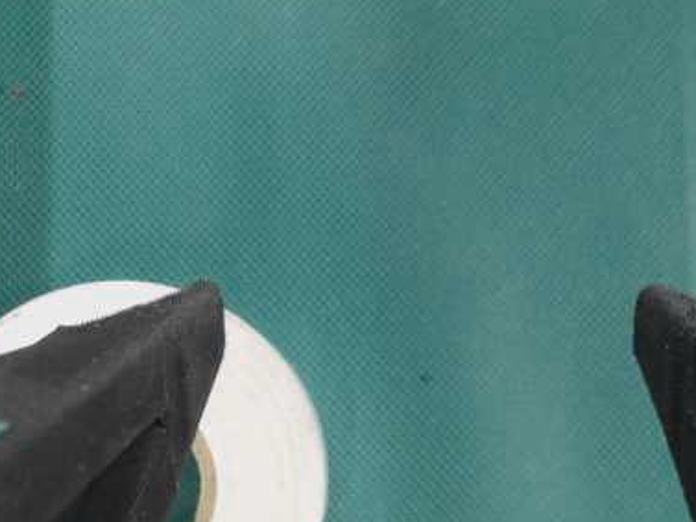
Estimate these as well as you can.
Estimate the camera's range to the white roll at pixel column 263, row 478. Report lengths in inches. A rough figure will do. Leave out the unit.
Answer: 9
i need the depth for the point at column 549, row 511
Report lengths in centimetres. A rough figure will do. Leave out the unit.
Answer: 24
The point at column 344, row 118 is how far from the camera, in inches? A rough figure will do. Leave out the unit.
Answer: 10
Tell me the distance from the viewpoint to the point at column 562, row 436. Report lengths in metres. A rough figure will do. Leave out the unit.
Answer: 0.24
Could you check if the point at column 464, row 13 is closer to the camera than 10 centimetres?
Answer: no
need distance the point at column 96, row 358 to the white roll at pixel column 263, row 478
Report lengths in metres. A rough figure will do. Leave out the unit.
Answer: 0.09
